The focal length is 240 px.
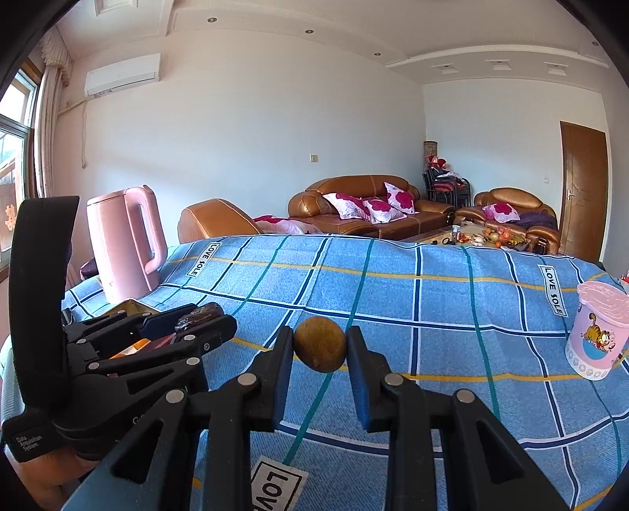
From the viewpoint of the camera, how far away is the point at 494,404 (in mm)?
140

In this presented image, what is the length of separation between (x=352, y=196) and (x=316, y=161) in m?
0.613

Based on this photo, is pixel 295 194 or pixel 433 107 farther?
pixel 433 107

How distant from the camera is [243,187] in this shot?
7.529 feet

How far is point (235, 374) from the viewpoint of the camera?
0.213m

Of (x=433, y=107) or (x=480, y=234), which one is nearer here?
(x=480, y=234)

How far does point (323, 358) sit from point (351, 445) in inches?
3.81

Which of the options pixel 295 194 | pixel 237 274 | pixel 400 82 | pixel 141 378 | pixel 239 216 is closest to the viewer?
pixel 141 378

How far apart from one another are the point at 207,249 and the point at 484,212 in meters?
3.303

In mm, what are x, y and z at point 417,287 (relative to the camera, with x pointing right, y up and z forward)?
(134, -23, 303)

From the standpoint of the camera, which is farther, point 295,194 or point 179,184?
point 295,194

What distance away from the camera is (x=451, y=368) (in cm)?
19.3

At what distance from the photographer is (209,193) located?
2.116 m

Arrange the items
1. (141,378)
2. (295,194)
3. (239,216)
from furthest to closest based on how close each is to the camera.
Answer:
(295,194), (239,216), (141,378)

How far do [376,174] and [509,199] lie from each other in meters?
2.021

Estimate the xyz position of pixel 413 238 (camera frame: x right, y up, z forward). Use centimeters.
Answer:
(100.1, 33.5, 236.3)

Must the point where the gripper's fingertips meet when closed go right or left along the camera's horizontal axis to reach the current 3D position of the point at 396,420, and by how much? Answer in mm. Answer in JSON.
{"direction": "right", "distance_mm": 22}

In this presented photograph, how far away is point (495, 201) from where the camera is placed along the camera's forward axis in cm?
266.6

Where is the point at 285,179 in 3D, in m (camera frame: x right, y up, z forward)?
(-0.352, 1.006, 2.532)

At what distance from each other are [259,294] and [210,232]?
0.900 m

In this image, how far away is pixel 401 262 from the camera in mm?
333

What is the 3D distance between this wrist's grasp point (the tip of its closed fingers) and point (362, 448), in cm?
9.7

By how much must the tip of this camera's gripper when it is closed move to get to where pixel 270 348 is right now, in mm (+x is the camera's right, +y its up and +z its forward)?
(-52, -48, 121)

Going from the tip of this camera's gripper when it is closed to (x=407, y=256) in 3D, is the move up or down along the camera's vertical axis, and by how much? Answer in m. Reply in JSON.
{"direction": "up", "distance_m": 0.057}

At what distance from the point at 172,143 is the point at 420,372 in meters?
2.486

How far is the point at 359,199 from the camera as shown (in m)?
2.498

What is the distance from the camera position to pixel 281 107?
87.21 inches
